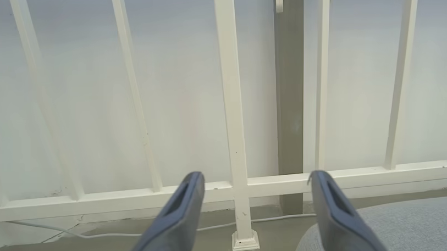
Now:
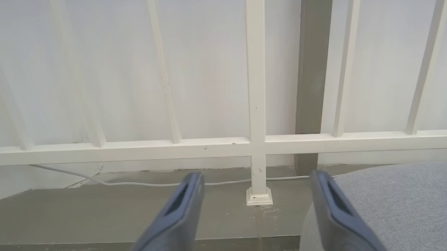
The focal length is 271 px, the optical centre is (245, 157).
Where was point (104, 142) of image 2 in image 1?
[81, 194]
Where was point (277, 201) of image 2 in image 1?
[264, 244]
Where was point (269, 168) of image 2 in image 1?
[254, 210]
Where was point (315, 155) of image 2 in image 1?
[299, 195]
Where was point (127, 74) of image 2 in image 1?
[108, 123]
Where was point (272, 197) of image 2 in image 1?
[258, 240]
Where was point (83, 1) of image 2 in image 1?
[62, 55]
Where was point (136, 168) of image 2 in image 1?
[117, 216]
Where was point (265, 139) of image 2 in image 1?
[248, 182]
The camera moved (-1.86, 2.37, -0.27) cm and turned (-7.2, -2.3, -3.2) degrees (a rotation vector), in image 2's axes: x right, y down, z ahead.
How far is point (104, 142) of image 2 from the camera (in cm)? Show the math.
Same point in image 1: (81, 194)
Lens distortion: small
Without the rotation = (81, 194) rotated by (7.2, 2.3, 3.2) degrees = (96, 151)
Parallax in y = 151 - 142 = 9 px, too small to triangulate
Depth by eye ≈ 68.5 cm
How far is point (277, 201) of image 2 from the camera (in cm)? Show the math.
Same point in image 1: (264, 244)
Lens distortion: small
Without the rotation = (264, 244) rotated by (7.2, 2.3, 3.2) degrees = (270, 209)
Parallax in y = 209 - 201 = 8 px, too small to triangulate
Depth by eye ≈ 75.4 cm
